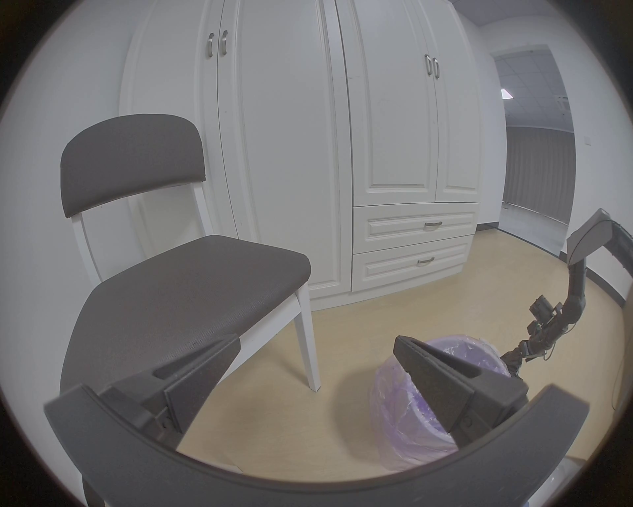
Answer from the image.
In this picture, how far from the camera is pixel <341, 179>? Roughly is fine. about 0.53 meters
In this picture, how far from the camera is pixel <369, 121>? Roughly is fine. about 0.46 meters
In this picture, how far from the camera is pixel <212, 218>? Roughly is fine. about 0.49 meters
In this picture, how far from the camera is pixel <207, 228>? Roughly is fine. about 0.45 meters
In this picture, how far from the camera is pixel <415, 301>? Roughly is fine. about 0.74 meters
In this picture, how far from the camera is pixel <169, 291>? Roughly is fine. about 0.19 meters
